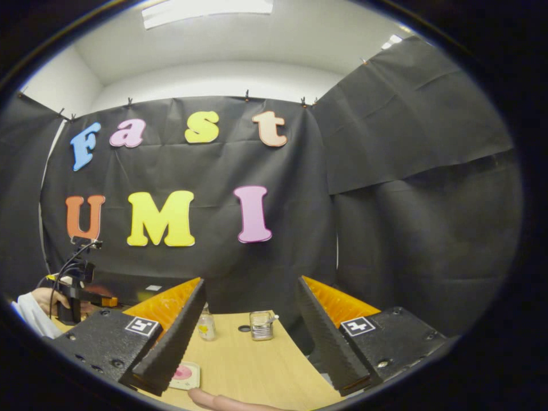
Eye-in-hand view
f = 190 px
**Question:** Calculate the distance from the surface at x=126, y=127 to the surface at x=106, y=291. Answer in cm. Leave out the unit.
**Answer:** 109.1

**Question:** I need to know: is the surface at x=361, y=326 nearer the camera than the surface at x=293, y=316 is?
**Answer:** yes

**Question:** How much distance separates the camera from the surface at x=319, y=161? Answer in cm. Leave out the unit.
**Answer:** 102.5

